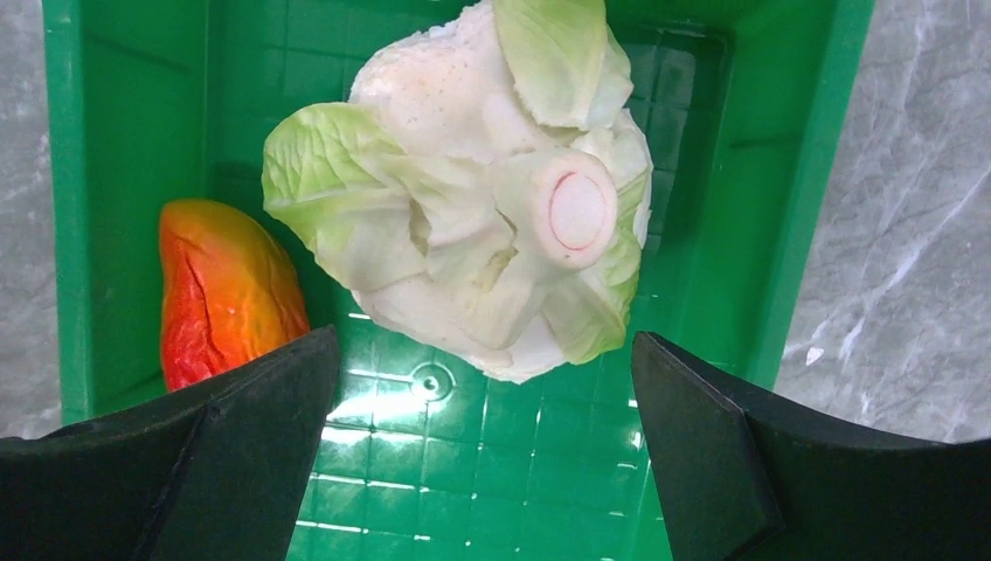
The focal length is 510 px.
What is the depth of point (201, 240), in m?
0.182
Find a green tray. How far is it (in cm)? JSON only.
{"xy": [476, 468], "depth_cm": 24.7}
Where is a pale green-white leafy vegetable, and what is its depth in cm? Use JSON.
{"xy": [456, 186], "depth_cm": 14.5}
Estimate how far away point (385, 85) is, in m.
0.146
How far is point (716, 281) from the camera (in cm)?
20.4
